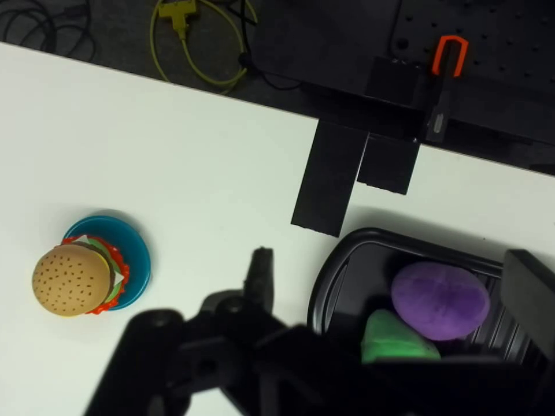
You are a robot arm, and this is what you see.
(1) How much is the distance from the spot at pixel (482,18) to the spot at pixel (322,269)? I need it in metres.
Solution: In the real scene, the spot at pixel (482,18) and the spot at pixel (322,269) are separated by 0.304m, point to point.
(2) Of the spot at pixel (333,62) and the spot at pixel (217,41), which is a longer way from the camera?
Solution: Given the spot at pixel (333,62) and the spot at pixel (217,41), the farther one from the lens is the spot at pixel (217,41).
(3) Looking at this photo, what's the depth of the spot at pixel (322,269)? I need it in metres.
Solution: The distance from the camera to the spot at pixel (322,269) is 0.405m.
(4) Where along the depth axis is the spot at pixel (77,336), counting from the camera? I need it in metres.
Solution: The depth of the spot at pixel (77,336) is 0.473m.
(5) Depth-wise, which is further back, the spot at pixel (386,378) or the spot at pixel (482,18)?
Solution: Ranking the spot at pixel (386,378) and the spot at pixel (482,18) by depth, the farther comes out as the spot at pixel (482,18).
